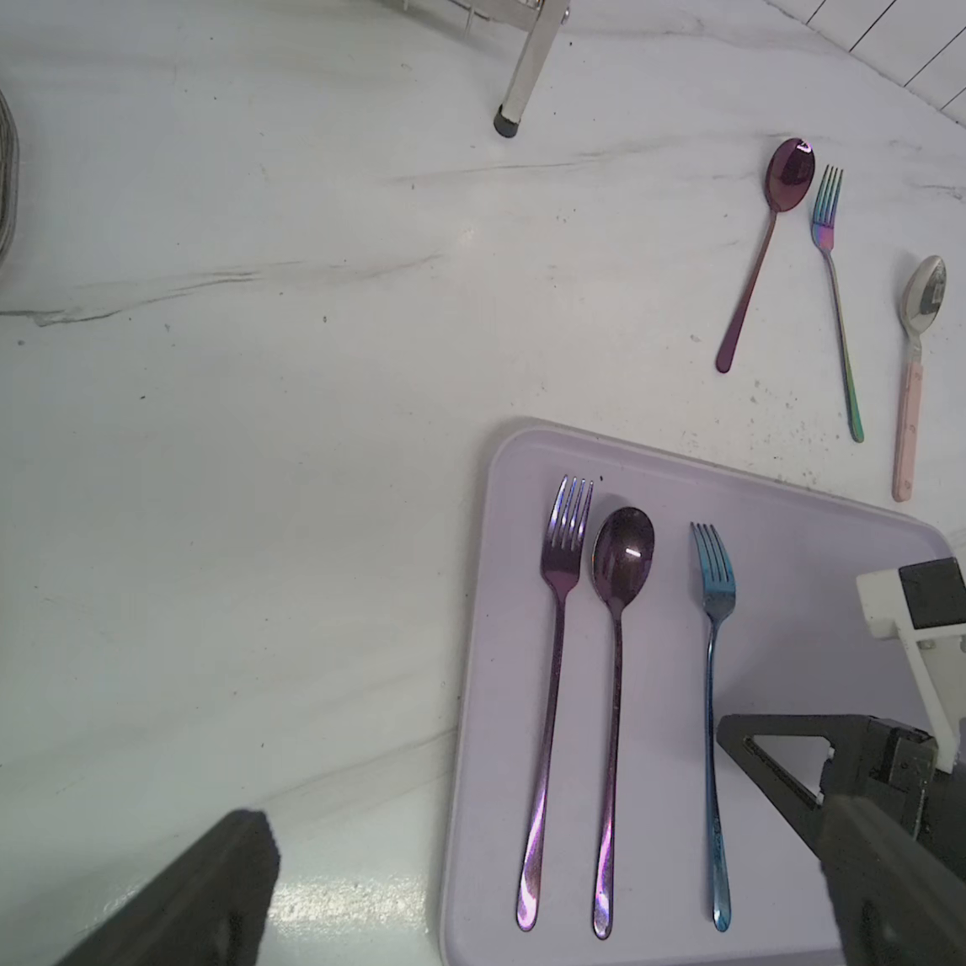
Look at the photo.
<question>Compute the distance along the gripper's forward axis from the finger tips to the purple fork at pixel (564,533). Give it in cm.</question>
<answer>It's 21.9 cm.</answer>
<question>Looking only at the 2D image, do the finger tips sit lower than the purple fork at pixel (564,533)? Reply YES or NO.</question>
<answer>YES.</answer>
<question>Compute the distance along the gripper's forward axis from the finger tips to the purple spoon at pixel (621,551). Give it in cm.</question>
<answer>It's 20.9 cm.</answer>
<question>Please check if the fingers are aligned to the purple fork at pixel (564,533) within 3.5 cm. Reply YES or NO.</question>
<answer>NO</answer>
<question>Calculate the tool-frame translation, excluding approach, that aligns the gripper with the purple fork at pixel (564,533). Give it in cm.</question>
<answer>To center the purple fork at pixel (564,533) on the tool axis, the gripper moves 3.0 cm right and 7.2 cm down.</answer>
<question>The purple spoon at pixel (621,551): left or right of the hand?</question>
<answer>I'm going with right.</answer>
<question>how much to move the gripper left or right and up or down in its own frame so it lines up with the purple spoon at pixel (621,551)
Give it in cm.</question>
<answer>It's 6.1 cm right and 7.6 cm down in the gripper's frame.</answer>
